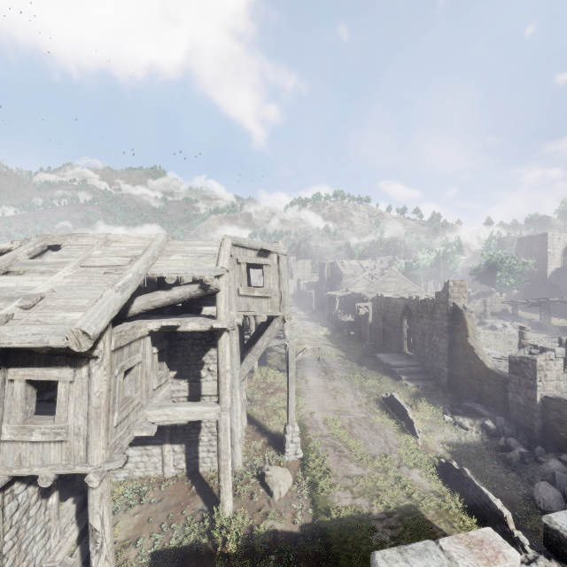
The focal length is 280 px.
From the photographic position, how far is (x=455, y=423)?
1398 centimetres

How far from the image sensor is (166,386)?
10.6m

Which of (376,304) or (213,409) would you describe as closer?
(213,409)

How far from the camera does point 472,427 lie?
13.6 metres

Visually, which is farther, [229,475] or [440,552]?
[229,475]

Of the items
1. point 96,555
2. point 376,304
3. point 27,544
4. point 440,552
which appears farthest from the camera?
point 376,304

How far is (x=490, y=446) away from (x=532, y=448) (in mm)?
1449

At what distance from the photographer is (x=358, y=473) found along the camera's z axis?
10672 mm

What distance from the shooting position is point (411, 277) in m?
48.2

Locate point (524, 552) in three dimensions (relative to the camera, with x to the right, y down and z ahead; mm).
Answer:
(6563, 7310, 7707)

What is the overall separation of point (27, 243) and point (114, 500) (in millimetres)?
9834

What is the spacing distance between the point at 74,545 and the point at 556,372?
18866 millimetres

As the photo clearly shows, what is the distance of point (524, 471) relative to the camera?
10.9 metres

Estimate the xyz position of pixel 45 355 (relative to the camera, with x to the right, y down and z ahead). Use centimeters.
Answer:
(-539, 164, 643)

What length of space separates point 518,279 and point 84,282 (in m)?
42.4

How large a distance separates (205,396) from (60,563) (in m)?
5.52

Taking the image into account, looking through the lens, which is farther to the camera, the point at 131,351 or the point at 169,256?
the point at 169,256

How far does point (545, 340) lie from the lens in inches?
1005

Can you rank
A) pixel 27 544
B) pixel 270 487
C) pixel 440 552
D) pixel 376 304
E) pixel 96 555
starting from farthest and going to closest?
pixel 376 304
pixel 270 487
pixel 27 544
pixel 96 555
pixel 440 552

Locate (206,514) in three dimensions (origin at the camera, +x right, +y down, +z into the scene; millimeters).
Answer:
(-2492, 7505, 9219)

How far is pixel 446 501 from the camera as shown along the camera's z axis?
945cm

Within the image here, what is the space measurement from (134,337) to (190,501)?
651cm

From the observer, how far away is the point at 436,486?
995 centimetres
